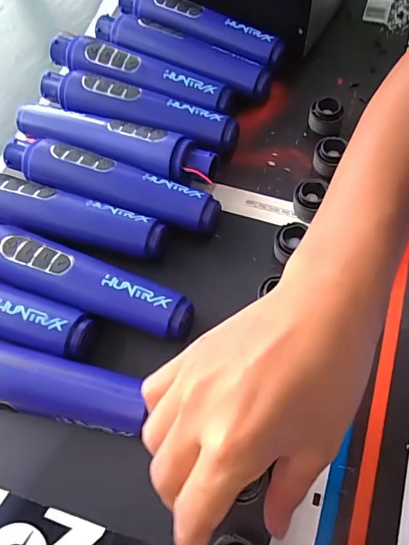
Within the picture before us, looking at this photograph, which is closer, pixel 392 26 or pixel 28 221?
pixel 28 221

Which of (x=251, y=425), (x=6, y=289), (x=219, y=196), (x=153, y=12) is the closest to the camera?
(x=251, y=425)

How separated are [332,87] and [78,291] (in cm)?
29.0

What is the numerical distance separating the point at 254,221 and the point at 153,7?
23.7cm

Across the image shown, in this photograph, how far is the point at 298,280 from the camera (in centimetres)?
20.9

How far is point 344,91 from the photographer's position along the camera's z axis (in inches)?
14.82

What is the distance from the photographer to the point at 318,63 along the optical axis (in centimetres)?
38.9

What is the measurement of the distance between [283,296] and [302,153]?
191 mm

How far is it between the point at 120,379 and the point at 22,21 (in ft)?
1.417

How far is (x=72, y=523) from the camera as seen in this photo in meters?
0.268

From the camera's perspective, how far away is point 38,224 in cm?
32.4

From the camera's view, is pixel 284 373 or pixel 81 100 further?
pixel 81 100

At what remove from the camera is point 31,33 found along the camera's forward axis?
0.479m

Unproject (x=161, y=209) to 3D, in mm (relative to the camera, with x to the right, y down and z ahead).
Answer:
(-30, -48, 320)

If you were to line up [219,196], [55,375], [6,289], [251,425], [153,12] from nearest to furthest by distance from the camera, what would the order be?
1. [251,425]
2. [55,375]
3. [6,289]
4. [219,196]
5. [153,12]

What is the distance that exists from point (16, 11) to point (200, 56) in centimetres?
25.5

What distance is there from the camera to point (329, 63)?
0.390 m

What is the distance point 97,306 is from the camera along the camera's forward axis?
0.292 meters

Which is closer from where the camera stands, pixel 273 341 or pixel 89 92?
pixel 273 341

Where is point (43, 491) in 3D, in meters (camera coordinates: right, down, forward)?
(-0.095, 0.132, 0.277)

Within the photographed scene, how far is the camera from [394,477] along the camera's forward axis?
0.822 feet

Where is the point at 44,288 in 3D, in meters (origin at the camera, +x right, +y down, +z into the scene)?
(-0.105, 0.010, 0.302)

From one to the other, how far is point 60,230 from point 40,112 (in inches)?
4.50
